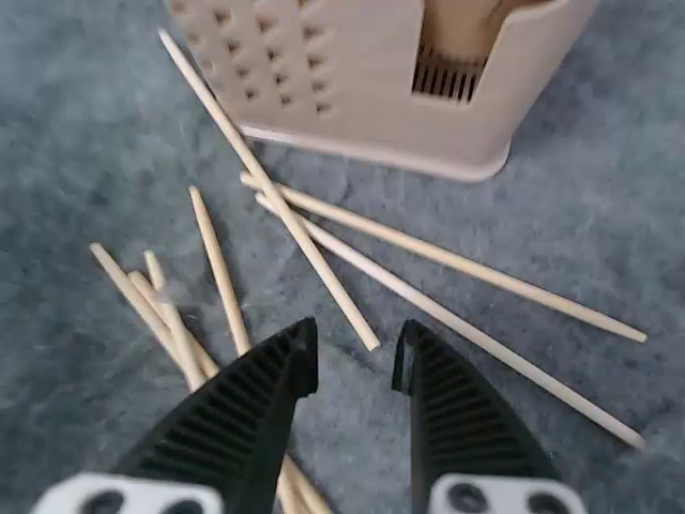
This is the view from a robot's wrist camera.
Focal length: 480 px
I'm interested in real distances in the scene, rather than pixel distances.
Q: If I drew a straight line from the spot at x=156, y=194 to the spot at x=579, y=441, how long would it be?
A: 22.4 cm
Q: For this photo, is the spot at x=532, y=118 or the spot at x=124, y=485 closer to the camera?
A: The spot at x=124, y=485
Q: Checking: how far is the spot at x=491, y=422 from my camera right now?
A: 9.3 cm
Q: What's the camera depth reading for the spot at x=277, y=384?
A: 10.5 cm
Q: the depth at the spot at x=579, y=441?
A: 20.1 cm
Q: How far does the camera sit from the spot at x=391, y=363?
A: 21.3 cm
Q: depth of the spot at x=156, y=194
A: 24.1 cm
